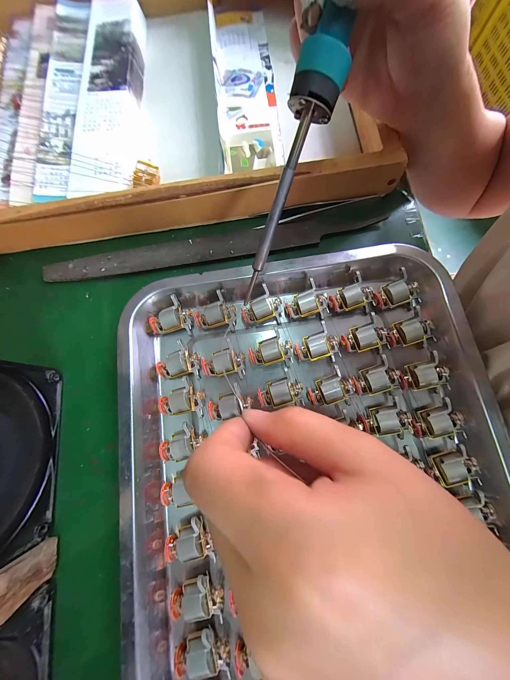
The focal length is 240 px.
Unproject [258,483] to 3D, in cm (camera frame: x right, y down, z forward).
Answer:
(0.1, 4.1, 6.8)

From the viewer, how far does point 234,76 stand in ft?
0.848

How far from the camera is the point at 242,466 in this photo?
0.239ft

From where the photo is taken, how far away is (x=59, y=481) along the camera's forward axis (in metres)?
0.178

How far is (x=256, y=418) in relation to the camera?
0.108 m

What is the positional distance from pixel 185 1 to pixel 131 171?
0.931ft

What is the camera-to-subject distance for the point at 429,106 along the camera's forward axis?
16.1 centimetres

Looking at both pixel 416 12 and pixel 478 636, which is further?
pixel 416 12

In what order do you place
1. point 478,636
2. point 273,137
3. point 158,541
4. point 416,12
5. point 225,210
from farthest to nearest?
1. point 273,137
2. point 225,210
3. point 158,541
4. point 416,12
5. point 478,636

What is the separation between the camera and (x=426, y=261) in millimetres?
189

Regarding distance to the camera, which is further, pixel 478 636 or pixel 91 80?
pixel 91 80

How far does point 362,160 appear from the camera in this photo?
19.0cm

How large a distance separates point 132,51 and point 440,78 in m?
0.302

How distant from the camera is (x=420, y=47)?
0.128m

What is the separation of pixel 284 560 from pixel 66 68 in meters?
0.421

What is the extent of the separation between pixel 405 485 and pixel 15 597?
222mm

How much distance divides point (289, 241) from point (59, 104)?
0.256m

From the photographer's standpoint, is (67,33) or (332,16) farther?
(67,33)

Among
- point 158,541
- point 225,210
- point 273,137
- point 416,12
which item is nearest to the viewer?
point 416,12

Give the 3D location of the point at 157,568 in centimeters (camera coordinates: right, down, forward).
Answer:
(-7.3, 17.0, 17.8)

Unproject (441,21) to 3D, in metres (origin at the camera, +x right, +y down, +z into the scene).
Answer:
(0.093, -0.158, 0.119)

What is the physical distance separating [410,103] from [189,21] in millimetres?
308

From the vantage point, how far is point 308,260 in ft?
0.634
